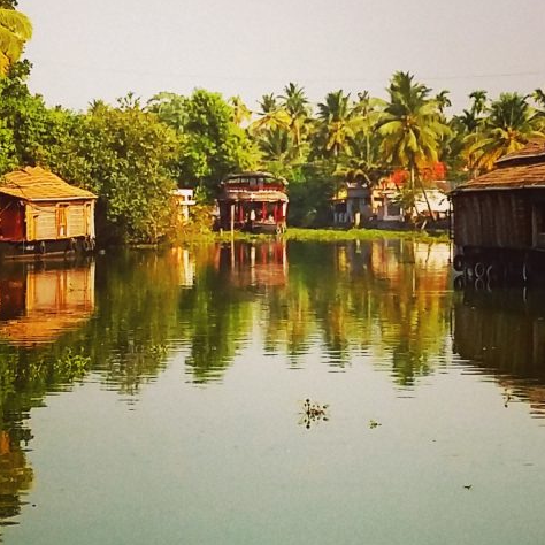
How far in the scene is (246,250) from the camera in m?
55.7

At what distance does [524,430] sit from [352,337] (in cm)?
812

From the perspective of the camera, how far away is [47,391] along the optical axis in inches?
526

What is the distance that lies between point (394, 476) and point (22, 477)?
3076 millimetres

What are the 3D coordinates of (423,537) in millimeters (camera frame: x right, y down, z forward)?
(1031, 1796, 7764)

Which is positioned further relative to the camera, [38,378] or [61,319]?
[61,319]

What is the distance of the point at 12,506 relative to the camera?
28.0ft

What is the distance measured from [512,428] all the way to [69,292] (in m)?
18.5

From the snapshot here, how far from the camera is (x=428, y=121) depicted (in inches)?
2853

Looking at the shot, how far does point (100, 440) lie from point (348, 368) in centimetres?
561

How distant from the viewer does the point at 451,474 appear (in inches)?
375

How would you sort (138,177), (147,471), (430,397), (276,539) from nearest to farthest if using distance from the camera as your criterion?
1. (276,539)
2. (147,471)
3. (430,397)
4. (138,177)

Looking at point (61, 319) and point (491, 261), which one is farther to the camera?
point (491, 261)

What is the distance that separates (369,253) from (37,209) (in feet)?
52.9

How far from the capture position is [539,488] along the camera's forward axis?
29.4ft

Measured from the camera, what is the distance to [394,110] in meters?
72.1

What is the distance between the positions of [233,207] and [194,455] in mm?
65896

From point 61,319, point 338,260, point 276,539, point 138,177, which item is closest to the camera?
point 276,539

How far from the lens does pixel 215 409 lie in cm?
1241

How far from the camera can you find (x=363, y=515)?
8323 mm

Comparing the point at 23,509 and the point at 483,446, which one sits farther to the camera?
the point at 483,446

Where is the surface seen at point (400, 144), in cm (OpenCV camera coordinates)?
(819, -819, 7082)

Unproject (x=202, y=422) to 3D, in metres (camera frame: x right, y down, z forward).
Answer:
(-0.72, 1.54, 11.71)
